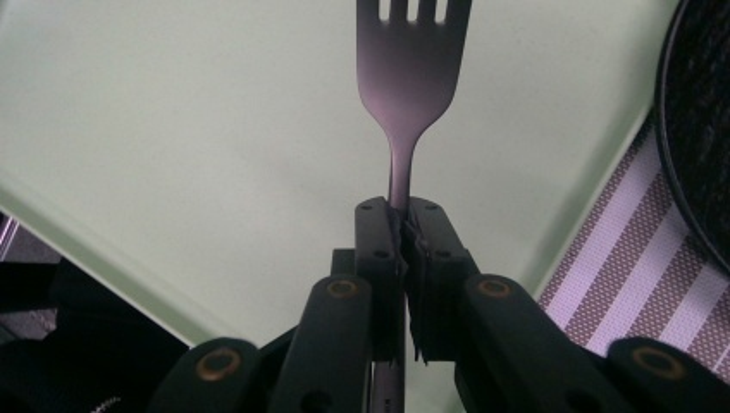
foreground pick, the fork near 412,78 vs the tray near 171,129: the fork
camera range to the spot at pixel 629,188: 16.9 cm
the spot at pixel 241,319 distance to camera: 20.9 cm
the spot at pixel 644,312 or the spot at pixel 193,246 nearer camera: the spot at pixel 644,312
